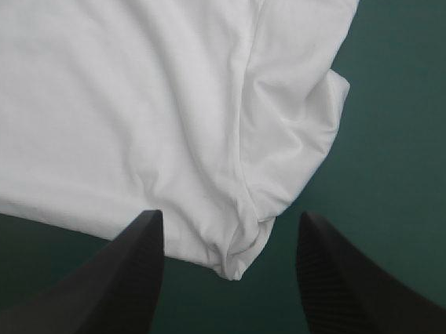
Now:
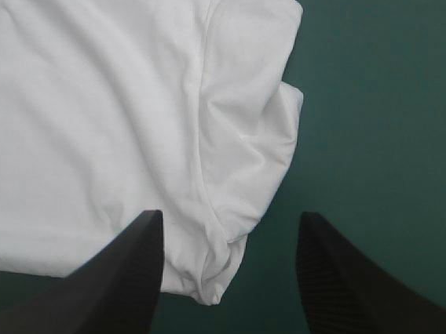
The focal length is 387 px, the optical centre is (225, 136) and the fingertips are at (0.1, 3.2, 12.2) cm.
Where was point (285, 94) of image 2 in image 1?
[332, 82]
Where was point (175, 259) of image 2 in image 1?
[203, 231]
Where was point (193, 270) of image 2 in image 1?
[220, 243]
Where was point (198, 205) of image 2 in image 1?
[232, 181]
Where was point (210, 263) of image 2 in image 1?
[238, 239]
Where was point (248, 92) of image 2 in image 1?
[295, 76]
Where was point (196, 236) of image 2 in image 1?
[227, 211]
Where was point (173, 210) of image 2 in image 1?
[207, 184]
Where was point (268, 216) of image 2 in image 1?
[296, 203]
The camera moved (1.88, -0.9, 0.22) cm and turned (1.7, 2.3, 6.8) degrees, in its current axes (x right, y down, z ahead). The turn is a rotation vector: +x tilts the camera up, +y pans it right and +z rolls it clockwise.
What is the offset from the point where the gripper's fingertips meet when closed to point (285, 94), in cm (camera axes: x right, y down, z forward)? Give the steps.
Same point in image 1: (332, 82)
Lens distortion: small
With the camera's turn undone = (332, 82) rotated by (-1.7, -2.3, -6.8) degrees = (309, 83)
Shift in x = 309 - 285 = 24 px
Pixels from centre = 309 - 225 = 84 px
Depth = (focal length * move right - pixels from centre * move ahead) / shift = (387 * 1.88 - 84 * 0.22) / 24 = (727.56 - 18.48) / 24 = 709.08 / 24 = 29.5 cm
Right of the camera = (x - centre x) * depth / focal length = (285 - 225) * 29.5 / 387 = 4.6 cm
Down from the camera = (y - centre y) * depth / focal length = (94 - 136) * 29.5 / 387 = -3.2 cm
From the fingertips = (right, down, depth) - fingertips = (4.6, -3.2, 29.5) - (0.1, 3.2, 12.2) = (4.5, -6.4, 17.3) cm
Would closing now pinch that exact spot? no
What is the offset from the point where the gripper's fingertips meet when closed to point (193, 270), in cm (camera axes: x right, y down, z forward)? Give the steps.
Same point in image 1: (220, 243)
Lens distortion: small
With the camera's turn undone = (220, 243) rotated by (-1.7, -2.3, -6.8) degrees = (218, 256)
Shift in x = 218 - 193 = 25 px
Pixels from centre = 218 - 225 = -7 px
Depth = (focal length * move right - pixels from centre * move ahead) / shift = (387 * 1.88 - (-7) * 0.22) / 25 = (727.56 - (-1.54)) / 25 = 729.1 / 25 = 29.2 cm
Right of the camera = (x - centre x) * depth / focal length = (193 - 225) * 29.2 / 387 = -2.4 cm
Down from the camera = (y - centre y) * depth / focal length = (270 - 136) * 29.2 / 387 = 10.1 cm
From the fingertips = (right, down, depth) - fingertips = (-2.4, 10.1, 29.2) - (0.1, 3.2, 12.2) = (-2.5, 6.9, 17.0) cm
Would closing now pinch that exact spot? no
